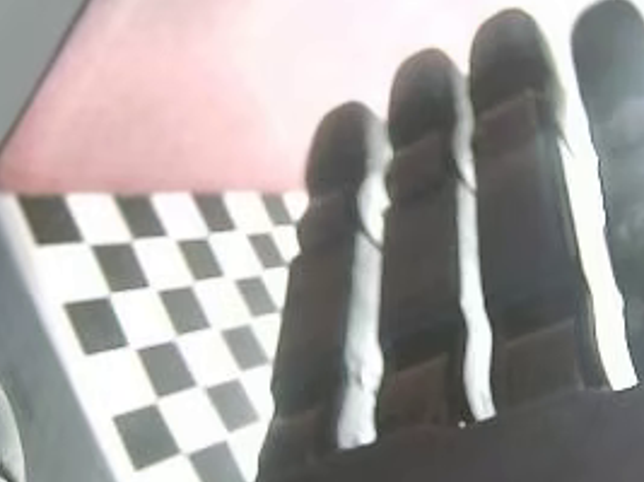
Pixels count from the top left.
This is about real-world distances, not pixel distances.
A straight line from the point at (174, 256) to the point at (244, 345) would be 32 mm long.
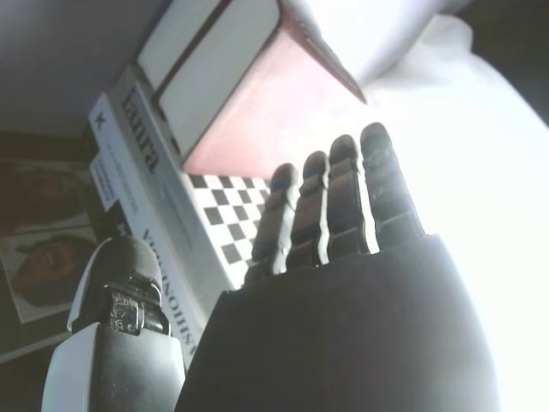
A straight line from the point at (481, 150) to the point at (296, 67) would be 292 mm long.
